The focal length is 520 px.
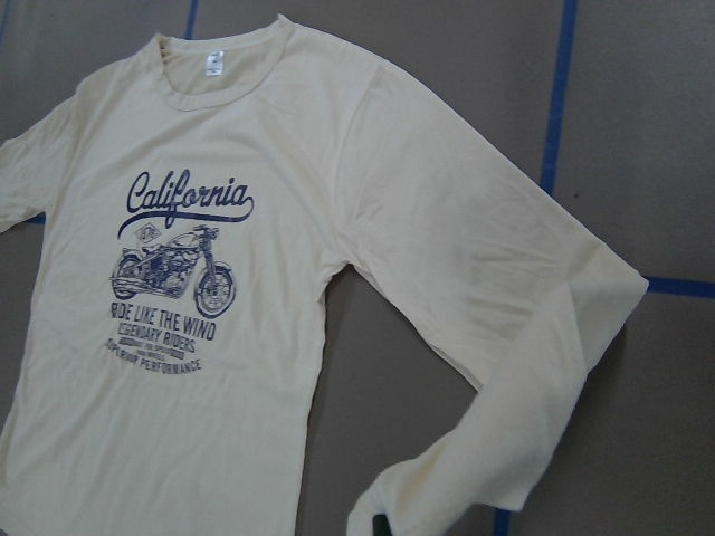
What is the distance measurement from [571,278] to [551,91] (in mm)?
142

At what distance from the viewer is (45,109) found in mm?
678

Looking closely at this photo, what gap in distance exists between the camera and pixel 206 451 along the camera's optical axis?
1.538 feet

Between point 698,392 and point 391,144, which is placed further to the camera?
point 391,144

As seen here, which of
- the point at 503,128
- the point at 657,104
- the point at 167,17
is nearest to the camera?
the point at 657,104

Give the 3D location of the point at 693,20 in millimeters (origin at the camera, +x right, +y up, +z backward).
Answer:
(227, 167, -349)

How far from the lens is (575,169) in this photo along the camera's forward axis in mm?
368

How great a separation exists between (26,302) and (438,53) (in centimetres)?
55.9

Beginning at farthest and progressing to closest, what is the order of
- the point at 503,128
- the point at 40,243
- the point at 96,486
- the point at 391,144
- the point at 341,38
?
the point at 40,243, the point at 96,486, the point at 341,38, the point at 391,144, the point at 503,128

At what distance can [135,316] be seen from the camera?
537mm

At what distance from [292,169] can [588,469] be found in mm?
337

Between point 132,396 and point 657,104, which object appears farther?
point 132,396

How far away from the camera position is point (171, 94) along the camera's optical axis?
572 mm

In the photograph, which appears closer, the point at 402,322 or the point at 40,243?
the point at 402,322

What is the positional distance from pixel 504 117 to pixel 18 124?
2.152ft

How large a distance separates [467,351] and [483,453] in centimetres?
14.0

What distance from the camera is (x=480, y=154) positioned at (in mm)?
402

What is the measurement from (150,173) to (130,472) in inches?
12.15

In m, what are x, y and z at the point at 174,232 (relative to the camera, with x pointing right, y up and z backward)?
(-0.189, 0.034, -0.531)

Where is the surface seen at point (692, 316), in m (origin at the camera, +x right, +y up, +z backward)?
(0.208, -0.031, -0.322)

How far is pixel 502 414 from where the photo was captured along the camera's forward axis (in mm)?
253

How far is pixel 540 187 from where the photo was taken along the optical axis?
1.238 feet

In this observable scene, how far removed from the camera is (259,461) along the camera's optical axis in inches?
17.41
